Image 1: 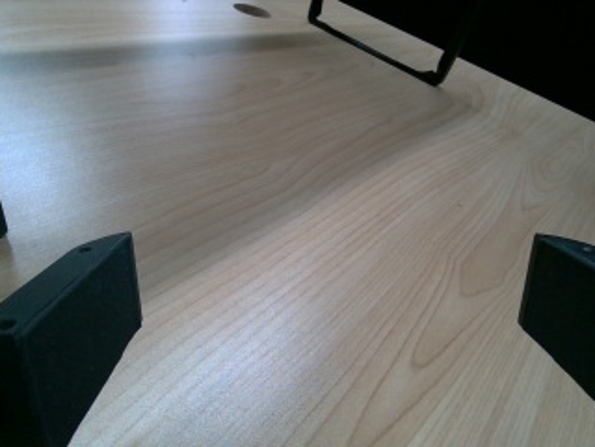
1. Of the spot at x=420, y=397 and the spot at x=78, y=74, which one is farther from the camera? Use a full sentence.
In terms of distance to the camera, between the spot at x=78, y=74 and the spot at x=420, y=397 the larger belongs to the spot at x=78, y=74.
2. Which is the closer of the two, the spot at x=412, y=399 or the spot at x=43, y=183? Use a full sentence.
Between the spot at x=412, y=399 and the spot at x=43, y=183, the one more in the foreground is the spot at x=412, y=399.
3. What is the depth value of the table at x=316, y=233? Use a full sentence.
The photo places the table at x=316, y=233 at a depth of 24.1 cm.
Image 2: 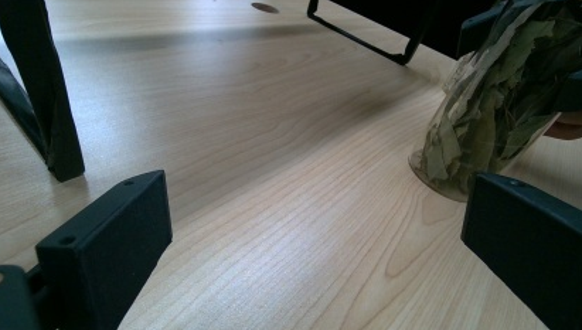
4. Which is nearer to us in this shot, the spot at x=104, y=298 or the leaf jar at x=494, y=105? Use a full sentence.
Between the leaf jar at x=494, y=105 and the spot at x=104, y=298, the nearer to the camera turns out to be the spot at x=104, y=298.
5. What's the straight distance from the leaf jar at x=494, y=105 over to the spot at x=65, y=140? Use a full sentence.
Measured point to point, the leaf jar at x=494, y=105 and the spot at x=65, y=140 are 28.2 cm apart.
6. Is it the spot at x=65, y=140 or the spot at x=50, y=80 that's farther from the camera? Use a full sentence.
Out of the spot at x=65, y=140 and the spot at x=50, y=80, the one further from the camera is the spot at x=65, y=140.
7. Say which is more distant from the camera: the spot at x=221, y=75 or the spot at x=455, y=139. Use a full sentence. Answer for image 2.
Of the spot at x=221, y=75 and the spot at x=455, y=139, the one with the larger depth is the spot at x=221, y=75.
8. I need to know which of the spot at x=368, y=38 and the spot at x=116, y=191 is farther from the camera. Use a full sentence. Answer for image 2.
Of the spot at x=368, y=38 and the spot at x=116, y=191, the one sitting further away is the spot at x=368, y=38.
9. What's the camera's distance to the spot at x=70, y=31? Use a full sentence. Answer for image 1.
In camera coordinates, the spot at x=70, y=31 has a depth of 37.0 cm.
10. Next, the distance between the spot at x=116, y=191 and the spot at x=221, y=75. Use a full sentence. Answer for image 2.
The real-world distance between the spot at x=116, y=191 and the spot at x=221, y=75 is approximately 27.8 cm.
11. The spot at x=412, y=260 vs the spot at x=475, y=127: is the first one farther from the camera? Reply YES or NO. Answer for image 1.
NO
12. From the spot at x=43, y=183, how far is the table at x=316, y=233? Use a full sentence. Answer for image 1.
In the real scene, the spot at x=43, y=183 and the table at x=316, y=233 are separated by 15.3 cm, point to point.
